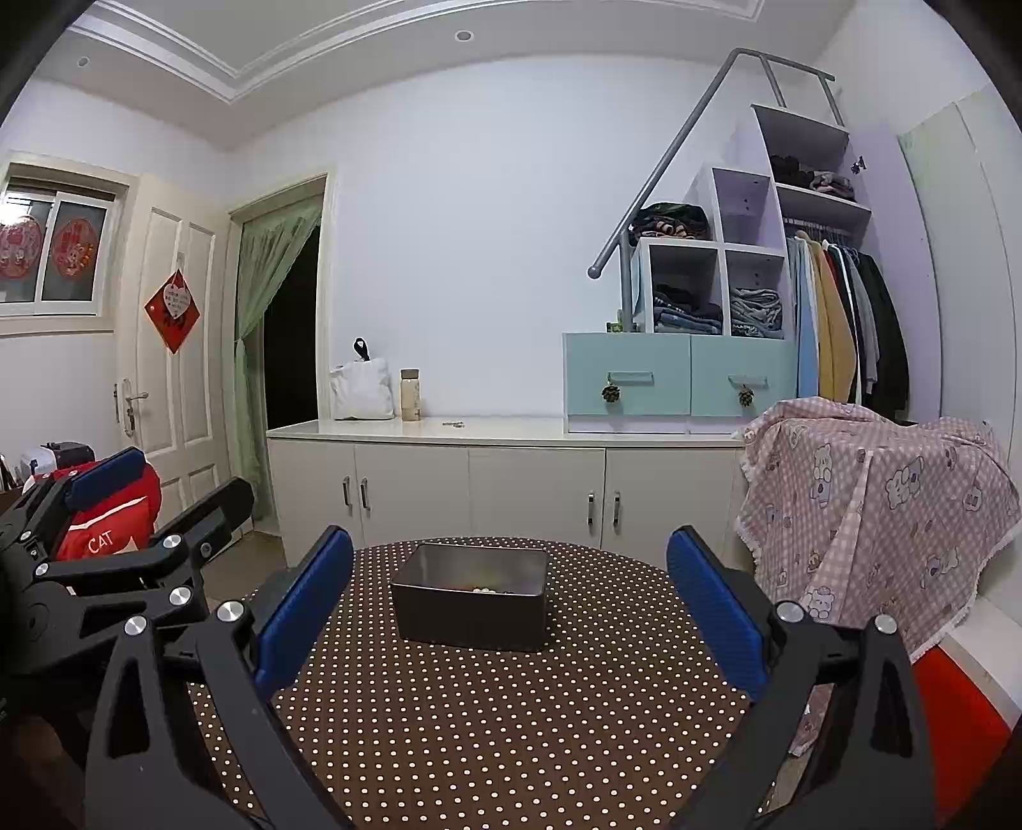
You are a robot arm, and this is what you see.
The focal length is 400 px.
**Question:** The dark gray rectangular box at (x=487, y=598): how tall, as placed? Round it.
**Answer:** 6 cm

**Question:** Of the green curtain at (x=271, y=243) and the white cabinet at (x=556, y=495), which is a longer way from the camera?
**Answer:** the green curtain

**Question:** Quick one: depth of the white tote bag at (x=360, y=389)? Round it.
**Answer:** 149 cm

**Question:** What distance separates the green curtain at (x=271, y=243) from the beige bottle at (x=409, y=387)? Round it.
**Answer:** 139 cm

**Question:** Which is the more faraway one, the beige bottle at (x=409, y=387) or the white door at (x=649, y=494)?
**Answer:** the beige bottle

